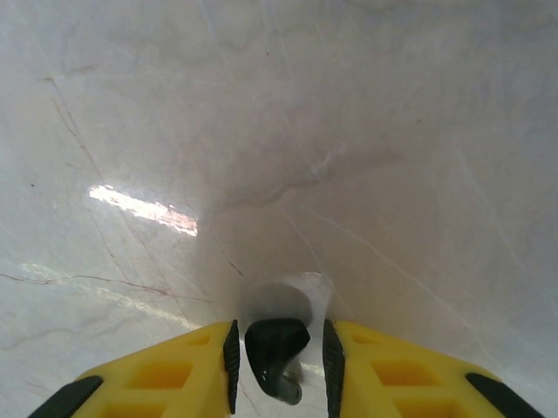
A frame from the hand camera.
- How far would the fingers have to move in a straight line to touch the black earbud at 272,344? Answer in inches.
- roughly 0.2 inches
